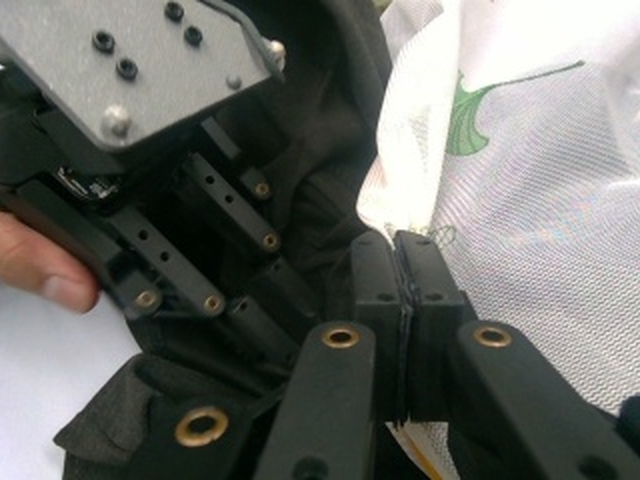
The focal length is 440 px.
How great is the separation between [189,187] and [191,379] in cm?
8.1

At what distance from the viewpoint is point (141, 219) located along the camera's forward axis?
15.7cm

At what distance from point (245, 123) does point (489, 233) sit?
0.390 feet

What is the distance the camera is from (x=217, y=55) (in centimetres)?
12.6

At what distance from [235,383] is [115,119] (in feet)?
0.406

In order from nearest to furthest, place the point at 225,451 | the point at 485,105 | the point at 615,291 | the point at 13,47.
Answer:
the point at 225,451 < the point at 13,47 < the point at 615,291 < the point at 485,105

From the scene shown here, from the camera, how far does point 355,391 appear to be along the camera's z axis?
0.059 m

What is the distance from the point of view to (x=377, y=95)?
0.193m

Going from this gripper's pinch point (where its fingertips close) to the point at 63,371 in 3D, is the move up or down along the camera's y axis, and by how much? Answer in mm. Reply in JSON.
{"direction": "down", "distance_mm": 57}

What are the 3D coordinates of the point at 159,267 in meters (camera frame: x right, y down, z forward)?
(-0.055, 0.009, 0.155)

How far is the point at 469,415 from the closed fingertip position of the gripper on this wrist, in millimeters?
50

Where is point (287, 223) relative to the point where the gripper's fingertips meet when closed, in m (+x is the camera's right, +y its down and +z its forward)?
(-0.032, -0.014, 0.092)

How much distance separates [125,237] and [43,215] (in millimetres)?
24

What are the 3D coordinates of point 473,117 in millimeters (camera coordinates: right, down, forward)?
(67, -54, 185)

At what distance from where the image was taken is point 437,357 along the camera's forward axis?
8.0cm

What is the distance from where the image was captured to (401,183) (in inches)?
5.94

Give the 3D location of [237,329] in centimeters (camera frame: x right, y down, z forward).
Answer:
(-3.3, 3.6, 17.7)

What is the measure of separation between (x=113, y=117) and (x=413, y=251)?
0.256ft

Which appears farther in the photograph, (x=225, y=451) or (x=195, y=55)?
(x=195, y=55)

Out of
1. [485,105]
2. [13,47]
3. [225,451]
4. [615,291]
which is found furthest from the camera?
[485,105]

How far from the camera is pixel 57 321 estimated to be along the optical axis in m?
0.236

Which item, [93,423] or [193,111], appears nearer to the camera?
[193,111]

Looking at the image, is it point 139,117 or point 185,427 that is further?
point 139,117

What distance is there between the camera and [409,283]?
89mm

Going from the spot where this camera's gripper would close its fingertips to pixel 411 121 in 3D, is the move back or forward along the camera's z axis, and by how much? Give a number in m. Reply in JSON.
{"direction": "forward", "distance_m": 0.052}

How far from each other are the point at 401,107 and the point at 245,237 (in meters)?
0.084

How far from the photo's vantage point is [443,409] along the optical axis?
0.263ft
